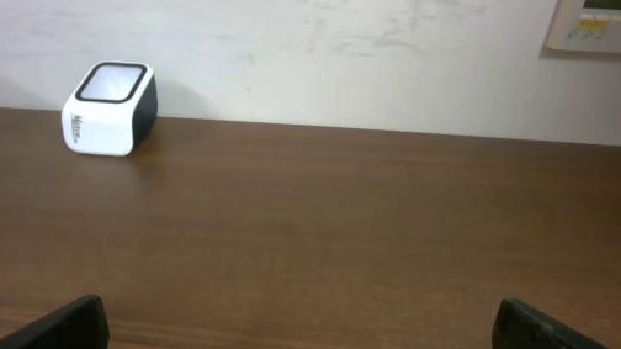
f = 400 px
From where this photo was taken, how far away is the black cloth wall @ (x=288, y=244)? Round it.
not in the image
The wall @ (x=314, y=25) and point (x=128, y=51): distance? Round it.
28 centimeters
